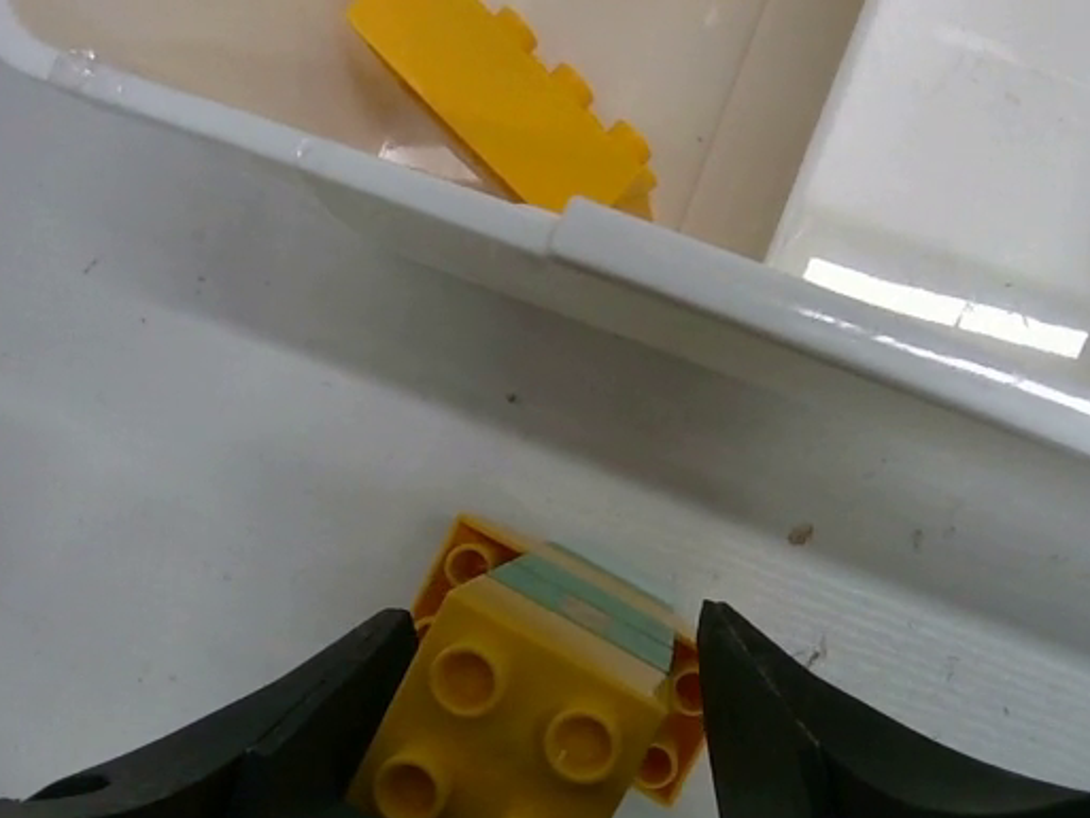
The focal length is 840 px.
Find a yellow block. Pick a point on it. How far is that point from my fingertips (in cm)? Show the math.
Where the fingertips would meet: pixel (554, 624), depth ≈ 14.9 cm
Yellow block: pixel (464, 58), depth ≈ 15.4 cm
Forward = object depth - fingertip depth = 15.4 - 14.9 = 0.5 cm
Right of the fingertips ≈ -1.7 cm
Down from the fingertips ≈ -10.4 cm
Distance = √(forward² + right² + down²) = √(0.5² + (-1.7)² + (-10.4)²) = 10.5 cm
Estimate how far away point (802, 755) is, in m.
0.08
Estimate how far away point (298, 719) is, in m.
0.09
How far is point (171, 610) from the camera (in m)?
0.20
